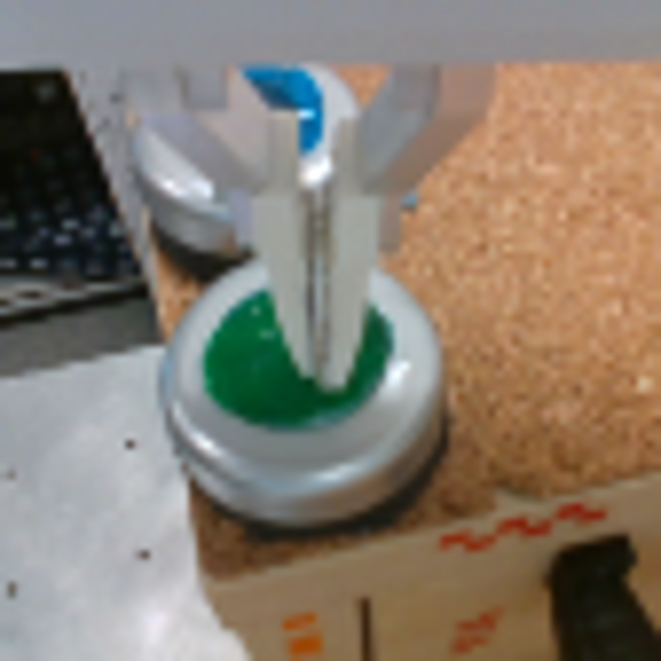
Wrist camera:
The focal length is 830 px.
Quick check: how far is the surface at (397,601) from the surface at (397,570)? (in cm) 4.3 cm
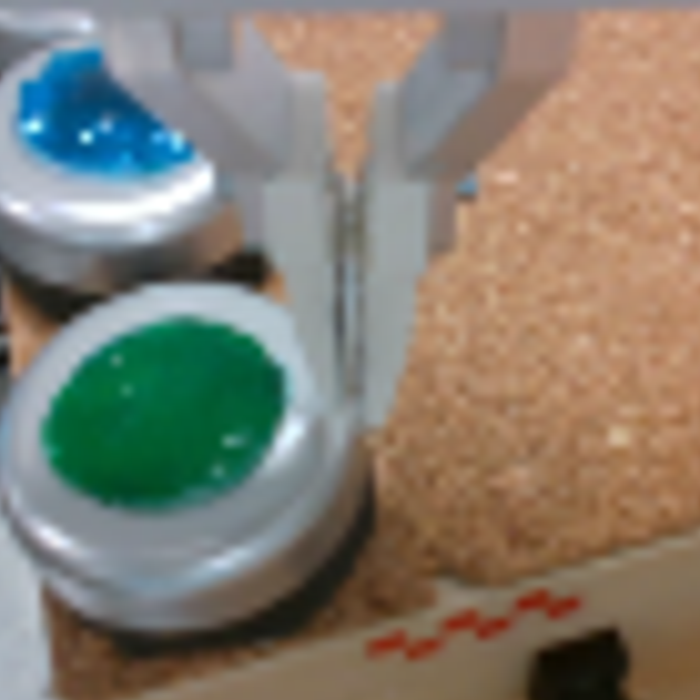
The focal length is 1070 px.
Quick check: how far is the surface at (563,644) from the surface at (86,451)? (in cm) 12.5 cm
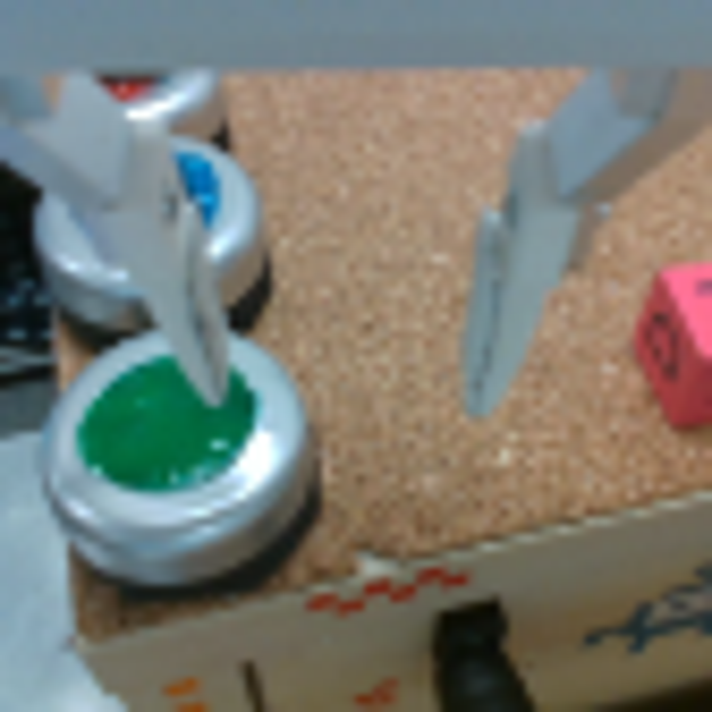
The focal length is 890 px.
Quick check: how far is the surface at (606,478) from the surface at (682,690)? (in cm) 23.8 cm
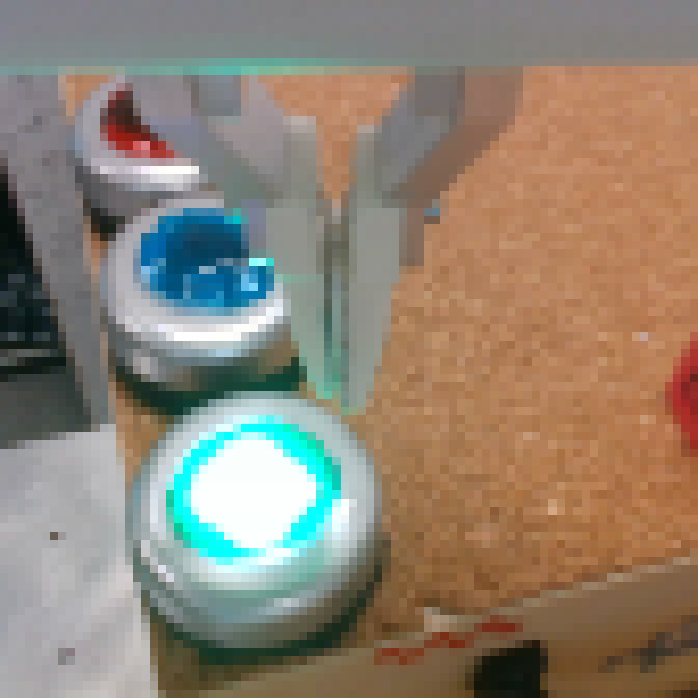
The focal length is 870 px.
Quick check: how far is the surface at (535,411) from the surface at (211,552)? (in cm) 12.6 cm
